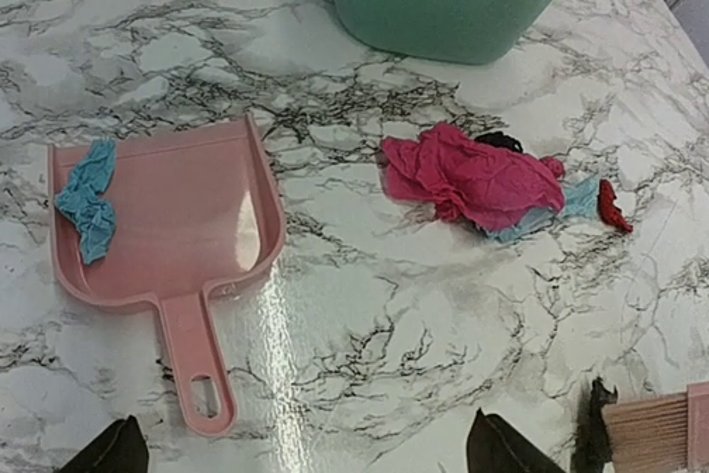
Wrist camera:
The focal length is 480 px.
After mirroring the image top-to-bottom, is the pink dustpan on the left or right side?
Left.
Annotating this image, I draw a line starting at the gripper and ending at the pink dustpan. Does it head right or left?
Left.
